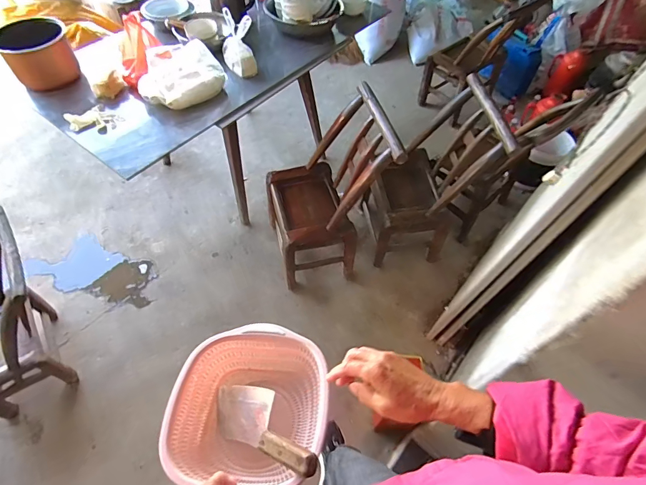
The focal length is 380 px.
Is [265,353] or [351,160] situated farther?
[351,160]

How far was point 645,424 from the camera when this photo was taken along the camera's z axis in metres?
0.361

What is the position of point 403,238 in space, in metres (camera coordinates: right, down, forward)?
(0.393, -0.020, 1.860)

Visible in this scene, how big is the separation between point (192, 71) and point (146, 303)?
3.340ft

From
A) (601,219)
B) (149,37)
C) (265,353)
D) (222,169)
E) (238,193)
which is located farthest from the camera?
(222,169)

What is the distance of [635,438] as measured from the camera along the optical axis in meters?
0.351

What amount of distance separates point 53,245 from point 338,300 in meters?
1.457

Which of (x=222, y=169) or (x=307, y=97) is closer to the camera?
(x=307, y=97)

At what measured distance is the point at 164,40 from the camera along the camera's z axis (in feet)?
5.732

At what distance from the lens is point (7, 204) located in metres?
2.048

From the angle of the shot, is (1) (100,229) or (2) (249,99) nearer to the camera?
(2) (249,99)

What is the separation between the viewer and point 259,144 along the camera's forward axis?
249.7 cm

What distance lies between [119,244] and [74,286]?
277 mm

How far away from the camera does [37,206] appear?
2052 mm

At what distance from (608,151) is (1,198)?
2.696 m

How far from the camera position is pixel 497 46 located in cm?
238.6

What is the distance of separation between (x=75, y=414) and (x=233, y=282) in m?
0.776

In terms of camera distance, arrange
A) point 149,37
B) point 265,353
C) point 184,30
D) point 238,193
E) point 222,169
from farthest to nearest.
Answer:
1. point 222,169
2. point 238,193
3. point 184,30
4. point 149,37
5. point 265,353

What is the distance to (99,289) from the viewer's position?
1.741 meters

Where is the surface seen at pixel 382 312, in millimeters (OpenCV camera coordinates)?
(266, 314, 1714)

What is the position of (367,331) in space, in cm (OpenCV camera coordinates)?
(19.1, 38.6, 164.5)

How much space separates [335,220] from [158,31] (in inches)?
47.59

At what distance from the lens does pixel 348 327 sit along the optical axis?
5.360 feet
